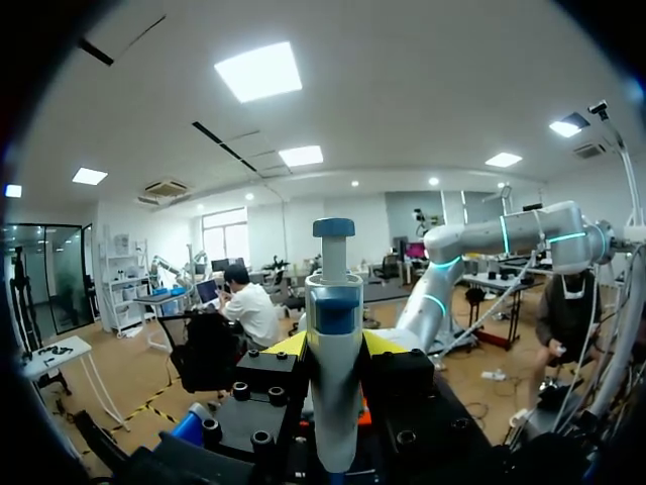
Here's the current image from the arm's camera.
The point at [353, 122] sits 7.2 feet from the camera.
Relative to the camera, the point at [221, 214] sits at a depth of 18.3 feet.
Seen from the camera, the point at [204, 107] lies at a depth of 4.6 feet.
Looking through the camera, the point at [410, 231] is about 17.8 feet away.
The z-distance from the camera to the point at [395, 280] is 15.9 feet.
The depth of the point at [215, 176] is 10.4 feet.
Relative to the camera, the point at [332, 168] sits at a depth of 12.2 feet.
